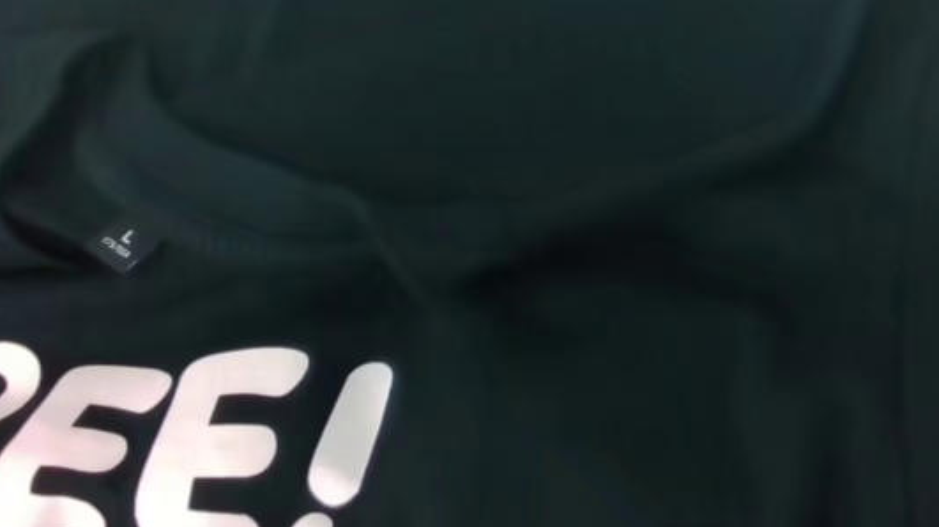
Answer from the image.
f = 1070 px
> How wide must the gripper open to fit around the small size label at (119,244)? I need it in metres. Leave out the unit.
0.015
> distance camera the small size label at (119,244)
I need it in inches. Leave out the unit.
12.5
